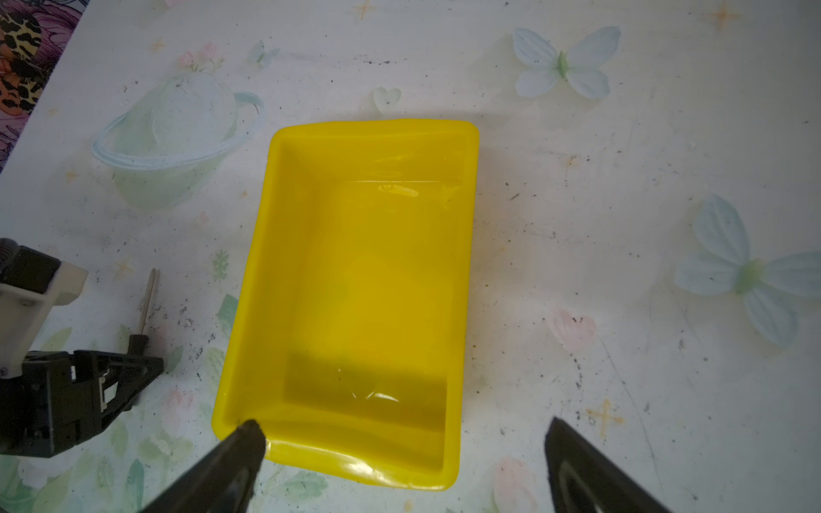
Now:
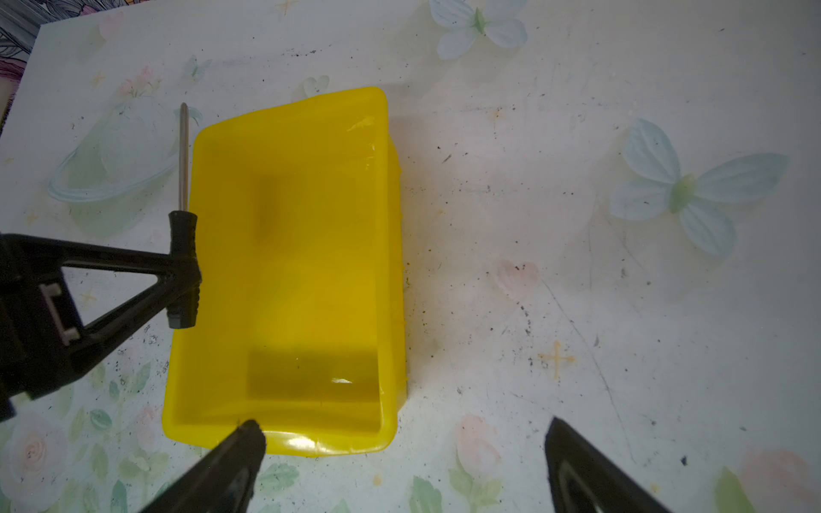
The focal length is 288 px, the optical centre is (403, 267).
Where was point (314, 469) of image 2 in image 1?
[343, 483]
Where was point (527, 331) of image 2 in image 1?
[578, 384]
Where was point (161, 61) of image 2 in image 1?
[226, 40]
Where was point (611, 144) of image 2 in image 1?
[683, 214]
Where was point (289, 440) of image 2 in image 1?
[348, 464]
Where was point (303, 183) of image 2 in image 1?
[363, 194]
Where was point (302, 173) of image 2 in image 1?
[363, 183]
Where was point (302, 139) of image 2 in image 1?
[377, 154]
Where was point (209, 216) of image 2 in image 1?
[274, 215]
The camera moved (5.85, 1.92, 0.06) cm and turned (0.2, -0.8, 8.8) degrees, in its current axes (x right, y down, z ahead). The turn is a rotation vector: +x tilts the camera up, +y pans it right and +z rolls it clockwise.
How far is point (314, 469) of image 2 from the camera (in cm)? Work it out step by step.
Match in image 1: (343, 483)
Lens distortion: small, but non-square pixels can throw off triangulation
Depth ≈ 25.6 cm
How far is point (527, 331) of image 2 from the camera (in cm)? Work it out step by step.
Match in image 1: (578, 384)
Lens distortion: small
Without the rotation = (578, 384) rotated by (-0.2, 0.8, -8.8) degrees = (600, 357)
Parallax in x = 600 − 527 = 73 px
Pixels from centre = 600 − 403 = 197 px
Depth = (focal length × move right − pixels from centre × move ahead) / parallax = (288 × 5.85 − 197 × 0.06) / 73 = (1684.8 − 11.82) / 73 = 1672.98 / 73 = 22.9 cm
